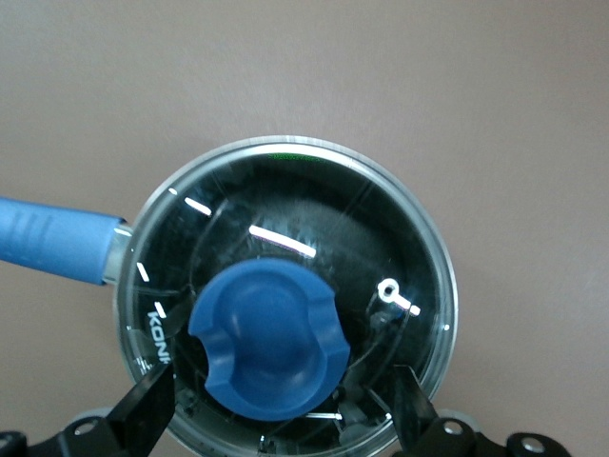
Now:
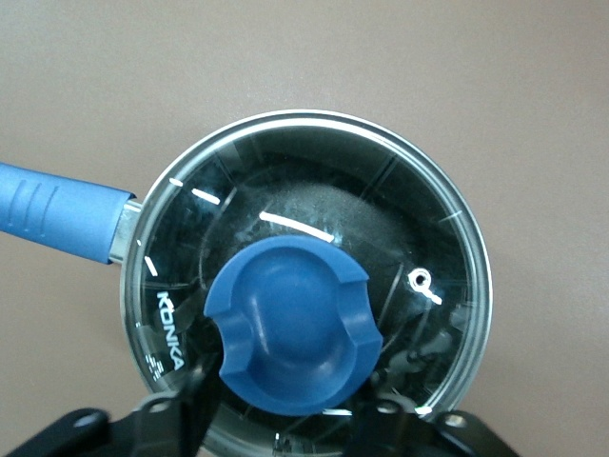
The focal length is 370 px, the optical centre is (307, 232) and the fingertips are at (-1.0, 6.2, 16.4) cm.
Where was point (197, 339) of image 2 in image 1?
[185, 345]
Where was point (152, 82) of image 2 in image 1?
[151, 92]
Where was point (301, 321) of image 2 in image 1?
[277, 335]
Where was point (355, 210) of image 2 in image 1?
[336, 225]
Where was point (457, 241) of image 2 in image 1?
[424, 255]
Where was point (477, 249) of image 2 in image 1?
[441, 263]
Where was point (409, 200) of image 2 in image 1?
[386, 216]
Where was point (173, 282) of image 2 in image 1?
[164, 288]
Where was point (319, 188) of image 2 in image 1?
[305, 203]
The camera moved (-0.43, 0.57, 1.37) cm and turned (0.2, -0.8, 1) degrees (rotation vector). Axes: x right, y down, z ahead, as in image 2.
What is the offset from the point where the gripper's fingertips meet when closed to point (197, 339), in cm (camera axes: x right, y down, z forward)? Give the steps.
Same point in image 1: (185, 345)
Lens distortion: small
Corrected for the turn = (185, 345) rotated by (-0.2, 0.8, -1) degrees = (193, 348)
Shift in y = 348 - 339 = 9 px, too small to triangulate
Depth ≈ 16.4 cm
Right of the camera = (x - centre x) × depth / focal length = (197 - 307) × 16.4 / 370 = -4.9 cm
Down from the camera = (y - centre y) × depth / focal length = (339 - 232) × 16.4 / 370 = 4.7 cm
Offset = (right, down, depth) - fingertips = (-4.9, 4.7, 16.4) - (-1.0, 6.2, 16.4) = (-3.9, -1.5, 0.0) cm
If I closed now, would that point be between the fingertips? maybe
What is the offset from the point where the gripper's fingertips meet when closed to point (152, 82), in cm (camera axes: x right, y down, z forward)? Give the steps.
Same point in image 1: (151, 92)
Lens distortion: small
Corrected for the turn = (151, 92) rotated by (-0.2, 0.8, -1) degrees = (155, 97)
Shift in y = 97 - 82 = 15 px
Pixels from centre = 97 - 232 = -135 px
Depth = (focal length × move down - pixels from centre × move ahead) / shift = (370 × 0.57 - (-135) × 1.37) / 15 = (210.9 - (-184.95)) / 15 = 395.85 / 15 = 26.4 cm
Right of the camera ≈ -11.2 cm
Down from the camera ≈ -10.8 cm
Offset = (right, down, depth) - fingertips = (-11.2, -10.8, 26.4) - (-1.0, 6.2, 16.4) = (-10.2, -17.0, 10.0) cm
If I closed now, would that point be between the fingertips? no
